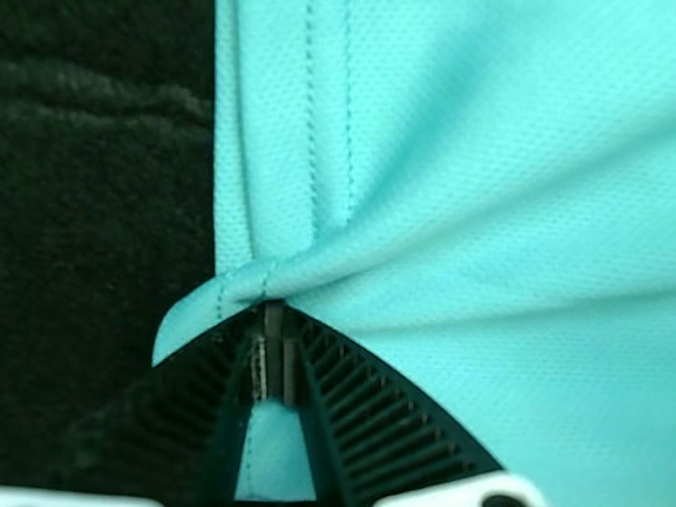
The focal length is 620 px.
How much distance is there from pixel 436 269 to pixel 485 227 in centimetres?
1.3

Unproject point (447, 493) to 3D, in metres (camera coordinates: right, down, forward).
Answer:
(0.014, 0.031, 0.082)

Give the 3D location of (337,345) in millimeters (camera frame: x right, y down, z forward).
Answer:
(0, 16, 108)

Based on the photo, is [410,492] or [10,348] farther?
[10,348]

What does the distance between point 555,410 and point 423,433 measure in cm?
6.8

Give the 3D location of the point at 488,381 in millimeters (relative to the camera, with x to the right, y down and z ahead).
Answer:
(34, 29, 143)

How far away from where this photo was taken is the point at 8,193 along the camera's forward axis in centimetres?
13.2

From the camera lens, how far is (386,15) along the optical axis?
0.112 m

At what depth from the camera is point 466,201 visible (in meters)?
0.118

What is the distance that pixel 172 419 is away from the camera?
8.9cm

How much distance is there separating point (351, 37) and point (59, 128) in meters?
0.064

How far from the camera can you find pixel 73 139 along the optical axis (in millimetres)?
129

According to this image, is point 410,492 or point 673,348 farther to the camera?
point 673,348

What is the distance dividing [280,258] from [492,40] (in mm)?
57

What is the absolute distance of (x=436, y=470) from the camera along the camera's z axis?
89 mm

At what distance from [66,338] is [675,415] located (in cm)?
14.0

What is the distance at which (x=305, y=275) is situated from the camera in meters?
0.120

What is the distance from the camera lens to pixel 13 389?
14.5 centimetres

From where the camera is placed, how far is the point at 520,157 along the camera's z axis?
11.5 centimetres

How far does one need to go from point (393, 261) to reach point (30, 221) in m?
0.078

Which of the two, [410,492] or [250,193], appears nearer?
[410,492]
